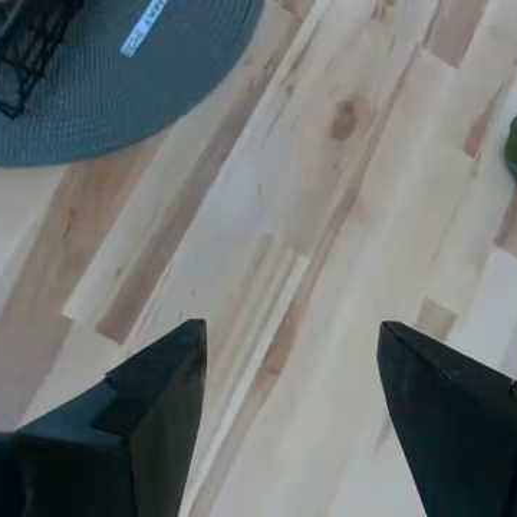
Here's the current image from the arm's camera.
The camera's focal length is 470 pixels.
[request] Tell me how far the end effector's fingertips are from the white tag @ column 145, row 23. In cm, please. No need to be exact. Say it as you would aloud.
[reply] thirty centimetres
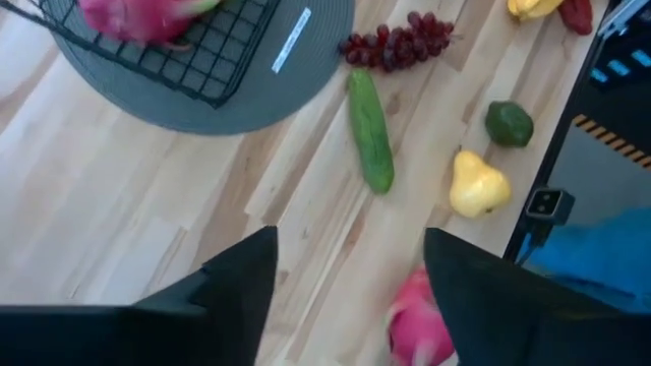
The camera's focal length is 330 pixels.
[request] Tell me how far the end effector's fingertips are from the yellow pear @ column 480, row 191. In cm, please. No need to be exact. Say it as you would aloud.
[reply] thirty-four centimetres
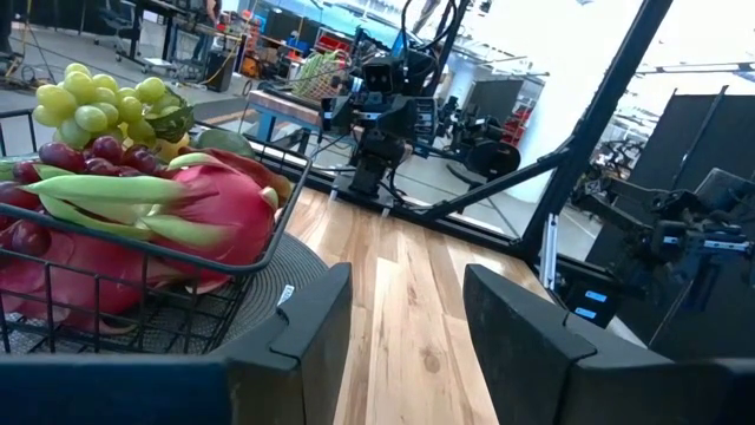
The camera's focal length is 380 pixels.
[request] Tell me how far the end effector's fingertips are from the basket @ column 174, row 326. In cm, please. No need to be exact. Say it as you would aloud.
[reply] twenty-eight centimetres
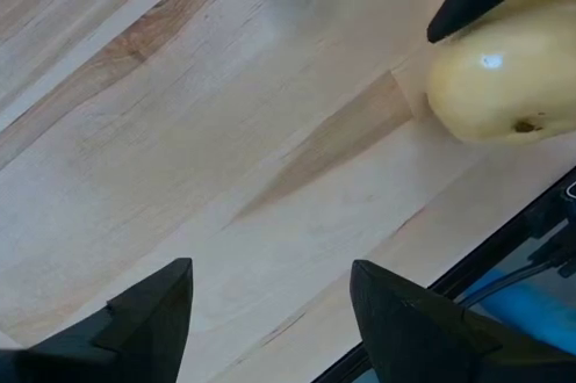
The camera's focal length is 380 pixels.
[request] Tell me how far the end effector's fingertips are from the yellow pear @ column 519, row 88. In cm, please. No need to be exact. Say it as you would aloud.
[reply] thirteen centimetres
